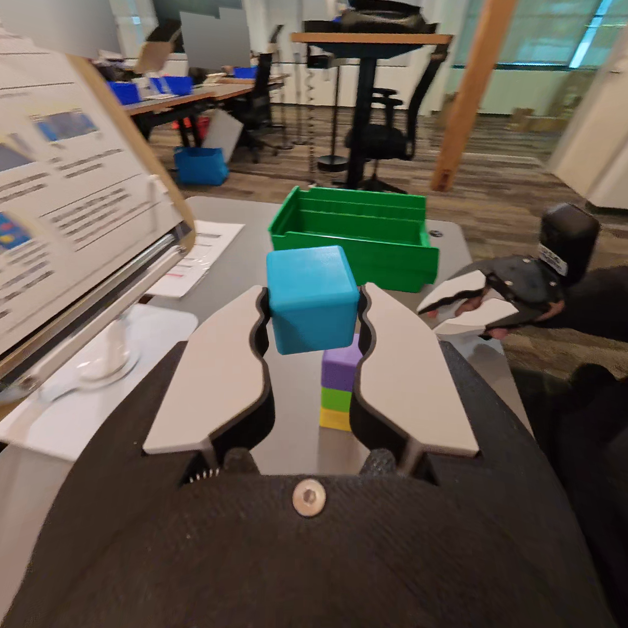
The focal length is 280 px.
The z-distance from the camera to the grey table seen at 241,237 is 64 cm.
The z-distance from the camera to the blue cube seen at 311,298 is 12 cm.
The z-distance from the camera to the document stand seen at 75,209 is 25 cm.
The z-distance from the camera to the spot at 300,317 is 13 cm.
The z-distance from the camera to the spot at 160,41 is 191 cm.
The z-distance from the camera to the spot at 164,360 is 8 cm.
